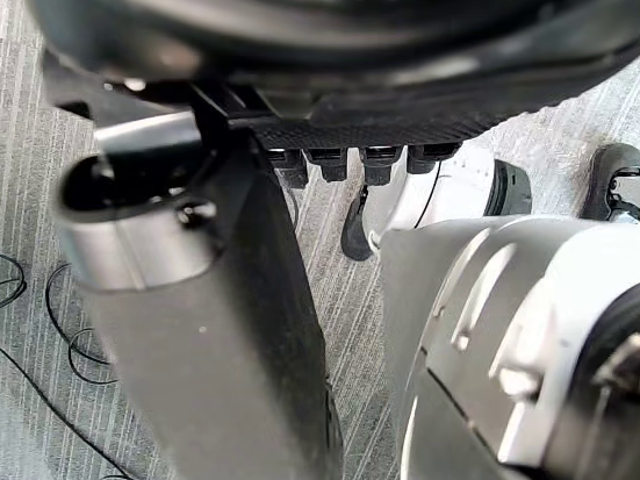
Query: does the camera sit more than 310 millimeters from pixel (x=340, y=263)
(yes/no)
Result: Yes
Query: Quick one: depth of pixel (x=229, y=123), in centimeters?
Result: Estimated at 6.8 centimeters.
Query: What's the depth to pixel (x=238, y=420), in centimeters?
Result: Around 6.2 centimeters.
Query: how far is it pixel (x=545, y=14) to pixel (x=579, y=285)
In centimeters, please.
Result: Looks like 5.9 centimeters.
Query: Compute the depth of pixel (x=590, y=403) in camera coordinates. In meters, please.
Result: Estimated at 0.065 meters.
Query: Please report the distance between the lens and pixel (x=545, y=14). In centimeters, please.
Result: The camera is 4.4 centimeters from pixel (x=545, y=14).
